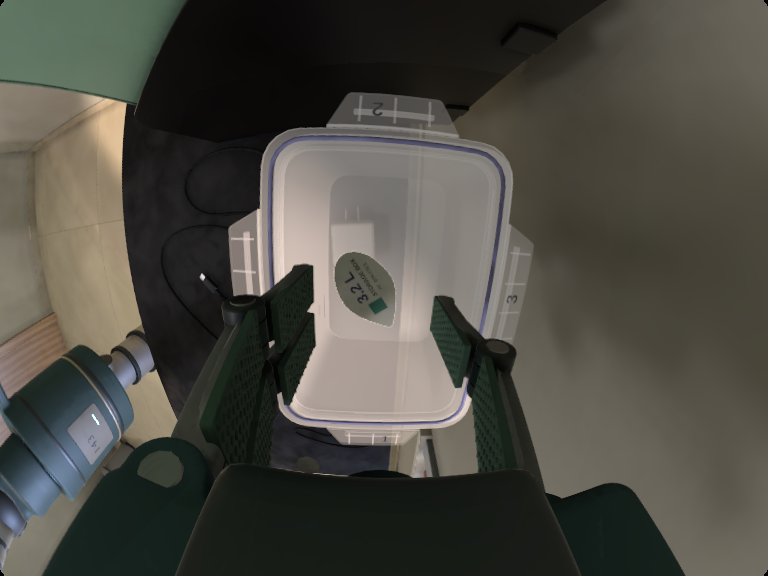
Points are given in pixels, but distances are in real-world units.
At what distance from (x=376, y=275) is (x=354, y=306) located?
0.027m

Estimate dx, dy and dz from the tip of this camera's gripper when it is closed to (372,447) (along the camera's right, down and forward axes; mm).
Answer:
(-12, 241, 250)

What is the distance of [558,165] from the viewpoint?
0.609ft

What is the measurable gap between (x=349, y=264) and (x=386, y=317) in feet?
0.150

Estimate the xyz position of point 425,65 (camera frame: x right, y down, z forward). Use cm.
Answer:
(2.4, -12.9, 13.0)

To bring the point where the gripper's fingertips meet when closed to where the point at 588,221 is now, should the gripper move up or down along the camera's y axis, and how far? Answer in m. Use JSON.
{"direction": "up", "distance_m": 0.067}

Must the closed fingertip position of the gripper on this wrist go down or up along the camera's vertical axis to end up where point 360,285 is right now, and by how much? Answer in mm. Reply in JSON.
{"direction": "up", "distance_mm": 24}

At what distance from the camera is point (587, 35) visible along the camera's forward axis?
108 millimetres

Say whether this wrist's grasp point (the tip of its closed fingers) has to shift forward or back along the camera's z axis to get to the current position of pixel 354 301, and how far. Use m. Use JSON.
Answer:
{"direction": "forward", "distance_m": 0.021}

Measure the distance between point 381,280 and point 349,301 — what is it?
0.026 m

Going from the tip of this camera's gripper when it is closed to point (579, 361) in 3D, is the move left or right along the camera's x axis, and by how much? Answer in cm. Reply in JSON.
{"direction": "right", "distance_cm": 14.2}

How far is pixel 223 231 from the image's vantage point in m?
0.308

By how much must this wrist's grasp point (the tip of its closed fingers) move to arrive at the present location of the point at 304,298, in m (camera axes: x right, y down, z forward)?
(-0.040, -0.016, -0.009)

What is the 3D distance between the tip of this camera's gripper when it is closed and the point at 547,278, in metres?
0.151

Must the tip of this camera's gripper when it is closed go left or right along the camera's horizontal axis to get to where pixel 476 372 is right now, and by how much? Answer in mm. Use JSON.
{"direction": "right", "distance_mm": 50}

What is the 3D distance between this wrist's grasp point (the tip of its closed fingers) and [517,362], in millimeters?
170

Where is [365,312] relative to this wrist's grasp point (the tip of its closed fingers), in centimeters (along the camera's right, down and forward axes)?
(-0.6, -0.5, 2.4)

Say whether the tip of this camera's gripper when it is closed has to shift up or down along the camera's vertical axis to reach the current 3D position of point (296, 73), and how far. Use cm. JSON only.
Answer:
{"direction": "up", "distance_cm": 15.0}

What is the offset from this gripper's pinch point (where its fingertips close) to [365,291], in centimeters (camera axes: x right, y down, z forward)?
(-0.6, -2.0, 1.9)

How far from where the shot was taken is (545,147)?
7.89 inches
